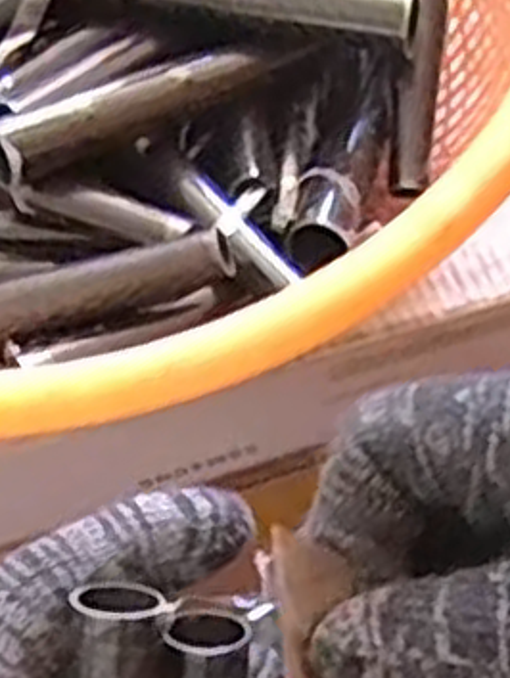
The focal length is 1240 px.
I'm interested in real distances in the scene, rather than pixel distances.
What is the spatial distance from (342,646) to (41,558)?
2.32 inches

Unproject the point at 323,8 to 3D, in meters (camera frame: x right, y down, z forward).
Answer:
(0.026, -0.122, 0.468)

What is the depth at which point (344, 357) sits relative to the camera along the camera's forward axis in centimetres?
49.8

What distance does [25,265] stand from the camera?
0.47 m

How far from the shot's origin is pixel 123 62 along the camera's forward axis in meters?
0.51

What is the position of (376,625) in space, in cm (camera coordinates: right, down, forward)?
(2.3, 5.5, 23.3)

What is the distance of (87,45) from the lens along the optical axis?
0.51 metres

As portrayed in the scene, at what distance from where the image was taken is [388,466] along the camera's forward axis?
0.24m

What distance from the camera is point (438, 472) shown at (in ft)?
0.78

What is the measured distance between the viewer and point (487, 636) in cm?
22.0

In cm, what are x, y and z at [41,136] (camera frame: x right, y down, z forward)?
(-7.4, -7.0, 44.4)

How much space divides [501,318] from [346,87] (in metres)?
0.11

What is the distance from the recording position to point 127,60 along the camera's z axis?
50.9cm

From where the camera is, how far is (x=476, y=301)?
506 mm

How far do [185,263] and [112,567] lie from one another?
20.3 cm
